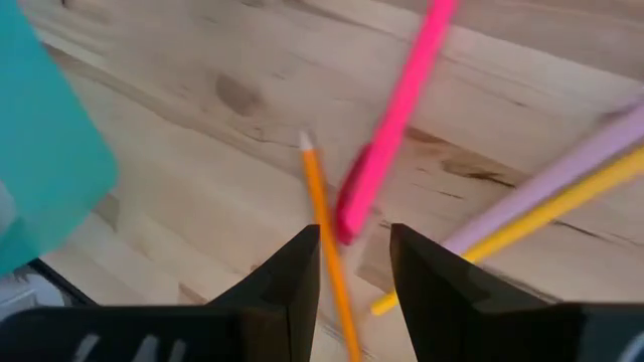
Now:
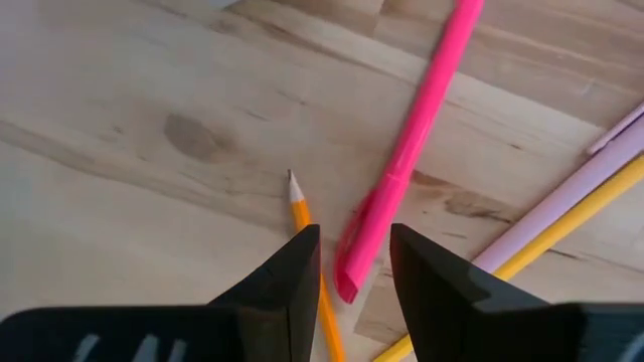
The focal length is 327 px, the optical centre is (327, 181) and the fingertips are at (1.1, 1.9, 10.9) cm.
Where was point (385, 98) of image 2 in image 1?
[384, 56]
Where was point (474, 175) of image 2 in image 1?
[472, 135]
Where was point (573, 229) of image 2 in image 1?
[579, 203]
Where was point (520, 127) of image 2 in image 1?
[526, 82]
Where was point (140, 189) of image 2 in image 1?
[201, 134]
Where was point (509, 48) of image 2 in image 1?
out of view
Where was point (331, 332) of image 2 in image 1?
[334, 272]
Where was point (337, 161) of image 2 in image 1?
[342, 116]
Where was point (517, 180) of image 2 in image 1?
[520, 141]
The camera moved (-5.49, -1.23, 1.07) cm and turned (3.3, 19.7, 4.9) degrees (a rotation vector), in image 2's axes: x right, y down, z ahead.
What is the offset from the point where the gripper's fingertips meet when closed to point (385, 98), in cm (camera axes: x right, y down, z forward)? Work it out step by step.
Match in image 1: (384, 56)
Lens distortion: small
Without the rotation = (384, 56) rotated by (-3.3, -19.7, -4.9) degrees = (261, 77)
Shift in x = 261 − 385 = -124 px
Pixels from centre = 261 − 327 = -66 px
Depth = (focal length × move right − pixels from centre × move ahead) ÷ shift = (327 × (-5.49) − (-66) × 1.07) ÷ (-124) = (-1795.23 − (-70.62)) ÷ (-124) = -1724.61 ÷ (-124) = 13.9 cm
Right of the camera = (x − centre x) × depth ÷ focal length = (385 − 327) × 13.9 ÷ 327 = 2.5 cm
Down from the camera = (y − centre y) × depth ÷ focal length = (98 − 181) × 13.9 ÷ 327 = -3.5 cm
From the fingertips = (right, down, depth) − fingertips = (2.5, -3.5, 13.9) − (1.1, 1.9, 10.9) = (1.4, -5.4, 3.0) cm
Between the fingers? no
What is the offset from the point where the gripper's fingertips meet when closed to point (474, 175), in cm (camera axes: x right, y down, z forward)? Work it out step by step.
Match in image 1: (472, 135)
Lens distortion: small
Without the rotation = (472, 135) rotated by (-3.3, -19.7, -4.9) degrees = (347, 151)
Shift in x = 347 − 474 = -127 px
Pixels from centre = 347 − 327 = 20 px
Depth = (focal length × move right − pixels from centre × move ahead) ÷ shift = (327 × (-5.49) − 20 × 1.07) ÷ (-127) = (-1795.23 − 21.4) ÷ (-127) = -1816.63 ÷ (-127) = 14.3 cm
Right of the camera = (x − centre x) × depth ÷ focal length = (474 − 327) × 14.3 ÷ 327 = 6.4 cm
Down from the camera = (y − centre y) × depth ÷ focal length = (175 − 181) × 14.3 ÷ 327 = -0.3 cm
From the fingertips = (right, down, depth) − fingertips = (6.4, -0.3, 14.3) − (1.1, 1.9, 10.9) = (5.3, -2.2, 3.4) cm
Between the fingers? no
